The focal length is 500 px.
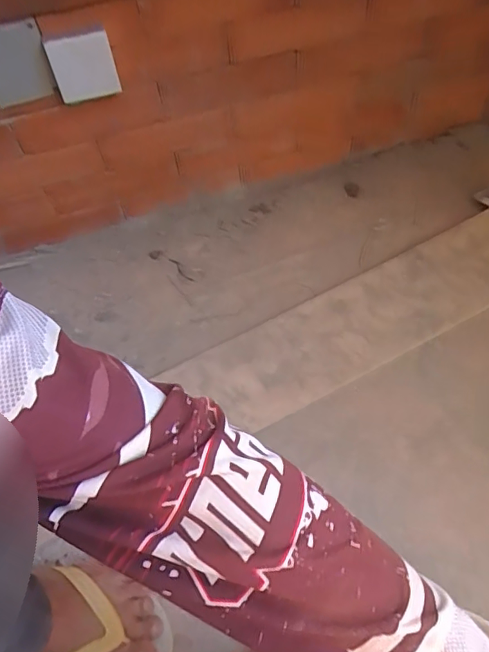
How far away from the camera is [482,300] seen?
765 mm

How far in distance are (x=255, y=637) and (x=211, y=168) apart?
79.8cm

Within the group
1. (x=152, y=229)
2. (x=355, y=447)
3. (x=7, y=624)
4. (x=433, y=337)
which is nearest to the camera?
(x=7, y=624)

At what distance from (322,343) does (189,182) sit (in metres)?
0.40

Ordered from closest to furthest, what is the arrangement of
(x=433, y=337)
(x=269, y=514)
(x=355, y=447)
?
(x=269, y=514) < (x=355, y=447) < (x=433, y=337)

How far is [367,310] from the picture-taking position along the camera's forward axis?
78.9 centimetres

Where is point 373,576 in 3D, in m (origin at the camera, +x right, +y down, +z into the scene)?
(0.068, 0.131, 0.260)

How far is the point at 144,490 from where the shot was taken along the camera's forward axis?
0.25m

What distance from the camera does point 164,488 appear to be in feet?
0.83

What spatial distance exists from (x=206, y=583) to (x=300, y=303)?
1.891 ft

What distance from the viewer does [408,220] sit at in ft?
3.03

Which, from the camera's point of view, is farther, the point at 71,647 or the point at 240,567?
the point at 71,647

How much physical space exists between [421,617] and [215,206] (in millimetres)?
802

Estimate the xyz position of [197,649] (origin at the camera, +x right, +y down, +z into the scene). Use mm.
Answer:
(-51, 355, 546)

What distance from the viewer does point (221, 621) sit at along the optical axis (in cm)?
27.3

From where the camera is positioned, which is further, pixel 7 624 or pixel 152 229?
pixel 152 229

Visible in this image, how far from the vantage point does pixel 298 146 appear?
3.082 ft

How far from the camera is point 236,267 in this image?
0.88 meters

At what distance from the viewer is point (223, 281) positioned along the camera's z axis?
0.86 meters

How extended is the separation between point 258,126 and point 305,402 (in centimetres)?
49.3

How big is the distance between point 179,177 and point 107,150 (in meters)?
0.14

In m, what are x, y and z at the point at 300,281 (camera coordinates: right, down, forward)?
(0.092, -0.073, 0.823)

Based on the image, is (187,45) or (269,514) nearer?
(269,514)
